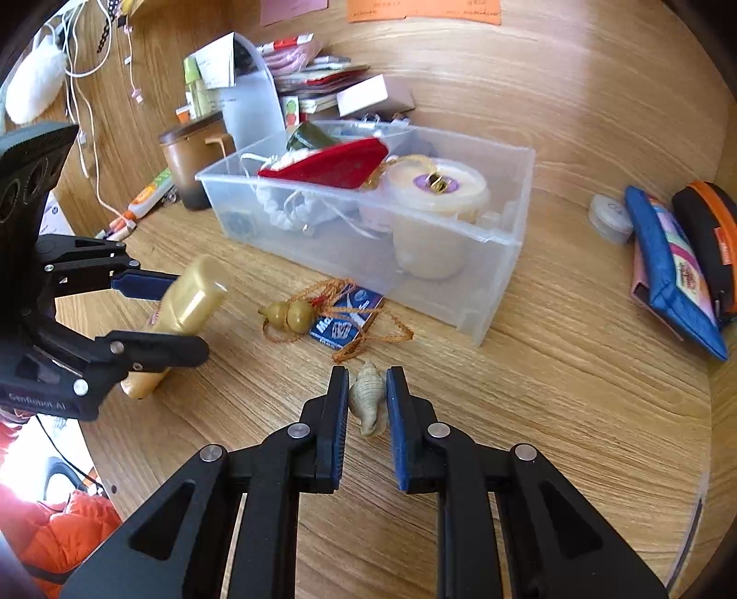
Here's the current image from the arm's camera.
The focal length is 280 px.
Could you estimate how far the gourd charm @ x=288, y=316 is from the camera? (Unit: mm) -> 168
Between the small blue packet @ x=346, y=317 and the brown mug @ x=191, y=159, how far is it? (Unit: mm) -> 270
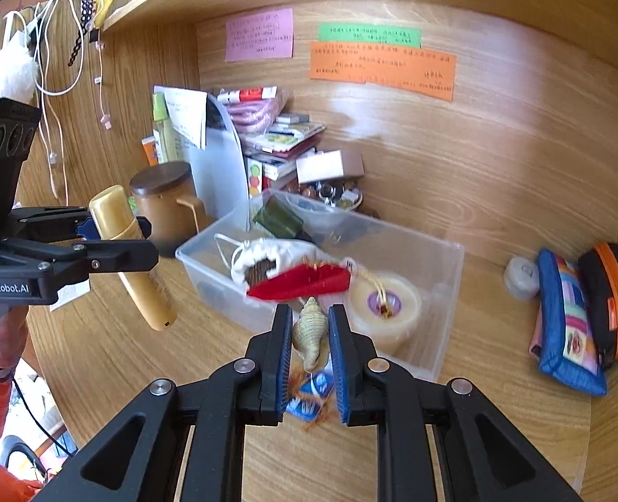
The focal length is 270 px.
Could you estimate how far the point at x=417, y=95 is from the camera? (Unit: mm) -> 290
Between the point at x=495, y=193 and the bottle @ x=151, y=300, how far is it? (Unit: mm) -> 398
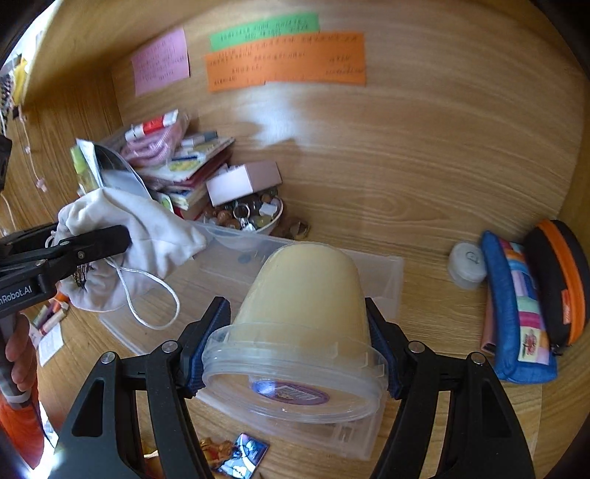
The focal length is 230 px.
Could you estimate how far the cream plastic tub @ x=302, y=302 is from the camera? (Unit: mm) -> 76
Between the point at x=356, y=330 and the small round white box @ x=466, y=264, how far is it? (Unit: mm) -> 257
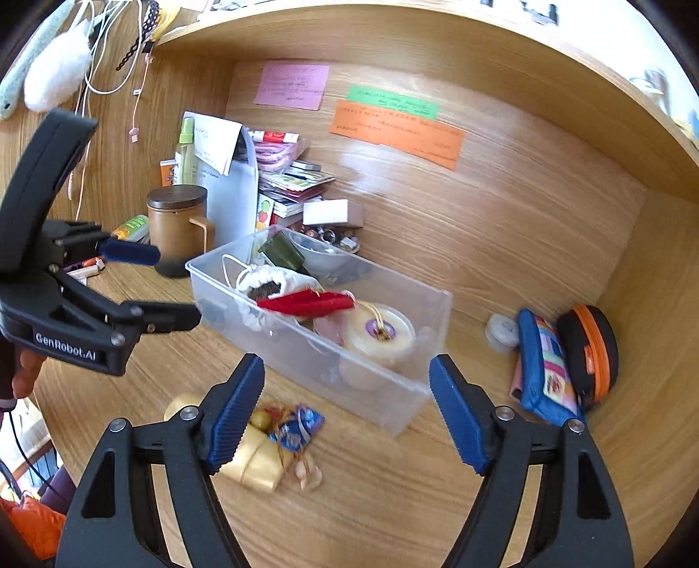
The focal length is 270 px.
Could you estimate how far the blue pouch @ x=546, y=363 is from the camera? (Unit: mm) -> 252
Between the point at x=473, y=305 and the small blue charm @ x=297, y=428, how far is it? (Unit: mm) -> 339
